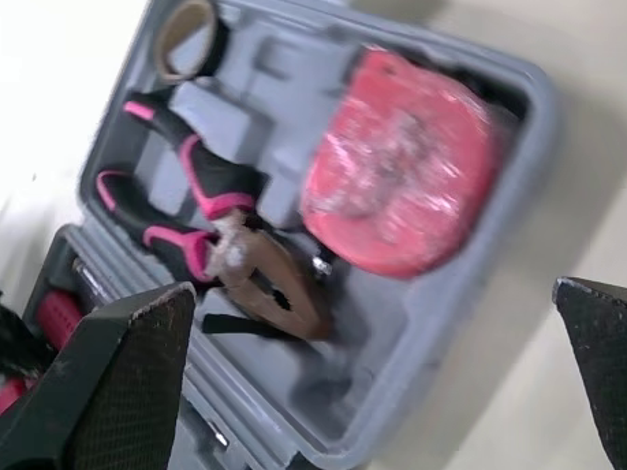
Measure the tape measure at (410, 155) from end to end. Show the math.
Actual span: about 5.4 cm
Edges: (358, 266), (447, 77)
Span in pixels = sqrt((447 - 358)^2 + (266 - 77)^2) = 209 px
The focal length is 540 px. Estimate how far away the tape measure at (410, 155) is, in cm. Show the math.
Distance = focal length * actual span / span in pixels = 540 * 5.4 / 209 = 14.0 cm
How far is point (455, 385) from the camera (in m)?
0.137
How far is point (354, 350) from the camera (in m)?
0.159
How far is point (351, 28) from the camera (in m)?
0.168
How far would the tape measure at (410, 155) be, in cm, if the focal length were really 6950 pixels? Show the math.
Distance = focal length * actual span / span in pixels = 6950 * 5.4 / 209 = 179.6 cm
